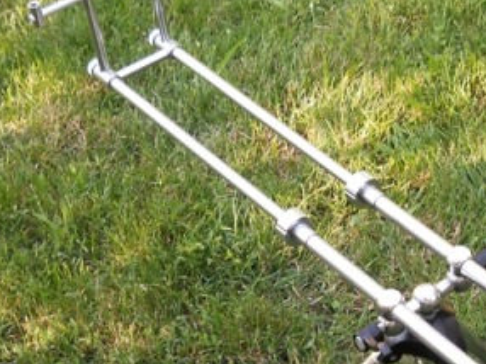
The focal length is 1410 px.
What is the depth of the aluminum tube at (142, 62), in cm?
217.3
